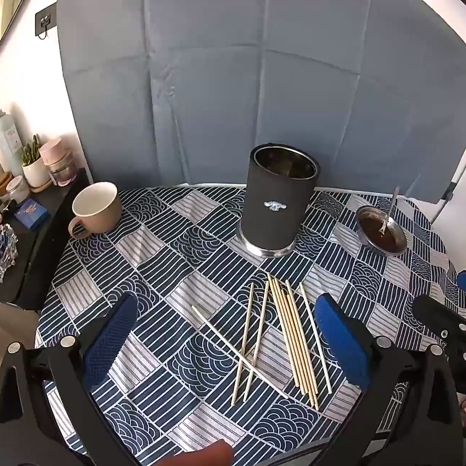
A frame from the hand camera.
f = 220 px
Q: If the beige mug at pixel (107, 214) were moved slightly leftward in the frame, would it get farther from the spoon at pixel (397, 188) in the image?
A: yes
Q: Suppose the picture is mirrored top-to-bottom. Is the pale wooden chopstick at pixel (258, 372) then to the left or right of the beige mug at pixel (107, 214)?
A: right
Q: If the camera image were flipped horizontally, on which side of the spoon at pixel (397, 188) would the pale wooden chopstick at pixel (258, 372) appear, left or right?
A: right
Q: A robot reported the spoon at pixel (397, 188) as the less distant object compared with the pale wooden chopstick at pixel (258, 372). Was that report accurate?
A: no
